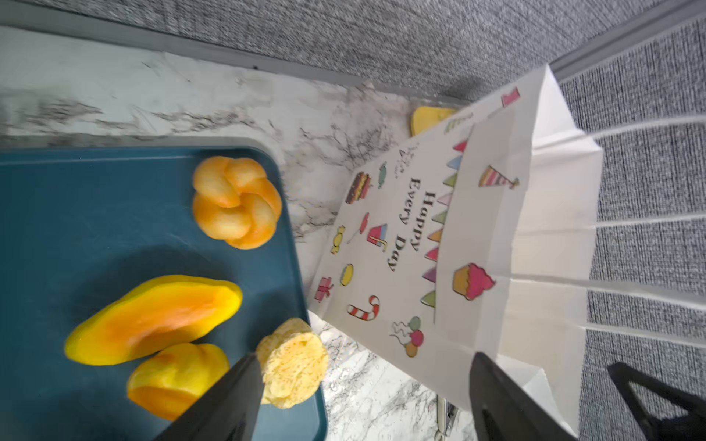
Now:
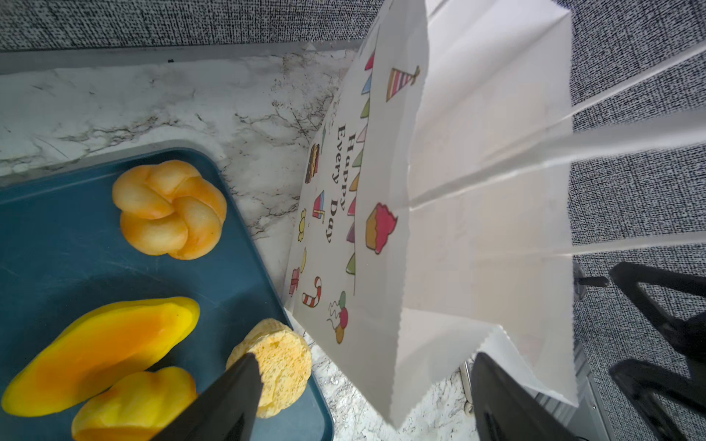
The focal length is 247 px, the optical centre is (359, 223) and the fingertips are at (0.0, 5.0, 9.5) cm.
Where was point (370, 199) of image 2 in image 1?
[459, 255]
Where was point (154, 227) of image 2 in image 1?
[225, 215]
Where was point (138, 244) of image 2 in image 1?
[206, 226]
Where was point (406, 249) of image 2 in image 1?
[504, 307]
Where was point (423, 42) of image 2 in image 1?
[526, 165]
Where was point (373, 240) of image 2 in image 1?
[463, 288]
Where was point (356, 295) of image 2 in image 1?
[437, 324]
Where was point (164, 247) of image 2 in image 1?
[228, 234]
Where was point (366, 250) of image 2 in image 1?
[452, 293]
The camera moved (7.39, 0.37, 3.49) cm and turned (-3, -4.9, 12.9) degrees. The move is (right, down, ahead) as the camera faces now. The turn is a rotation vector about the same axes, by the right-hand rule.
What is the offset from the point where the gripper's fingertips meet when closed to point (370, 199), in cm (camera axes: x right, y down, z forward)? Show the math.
In image 1: (459, 255)
Lens distortion: small
With the camera's turn undone = (459, 255) rotated by (3, 4.9, -12.9) degrees = (487, 217)
Disparity in x = 487 - 370 = 117 px
Pixels from centre = 487 - 359 = 128 px
Depth = (focal length * move right - pixels from centre * move ahead) / disparity = (247 * 7.39 - 128 * 3.49) / 117 = (1825.33 - 446.72) / 117 = 1378.61 / 117 = 11.8 cm
Right of the camera = (x - centre x) * depth / focal length = (370 - 359) * 11.8 / 247 = 0.5 cm
Down from the camera = (y - centre y) * depth / focal length = (199 - 223) * 11.8 / 247 = -1.1 cm
From the fingertips = (right, down, depth) - fingertips = (0.5, -1.1, 11.8) - (0.0, 5.0, 9.5) = (0.5, -6.1, 2.3) cm
Between the fingers? no
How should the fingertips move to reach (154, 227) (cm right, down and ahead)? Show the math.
In image 1: (225, 215)
Lens distortion: small
With the camera's turn undone = (225, 215) rotated by (3, 4.9, -12.9) degrees = (251, 229)
Disparity in x = 251 - 154 = 97 px
Pixels from centre = 251 - 359 = -108 px
Depth = (focal length * move right - pixels from centre * move ahead) / disparity = (247 * 7.39 - (-108) * 3.49) / 97 = (1825.33 - (-376.92)) / 97 = 2202.25 / 97 = 22.7 cm
Right of the camera = (x - centre x) * depth / focal length = (154 - 359) * 22.7 / 247 = -18.8 cm
Down from the camera = (y - centre y) * depth / focal length = (227 - 223) * 22.7 / 247 = 0.4 cm
From the fingertips = (right, down, depth) - fingertips = (-18.8, 0.4, 22.7) - (0.0, 5.0, 9.5) = (-18.8, -4.6, 13.2) cm
Between the fingers? no
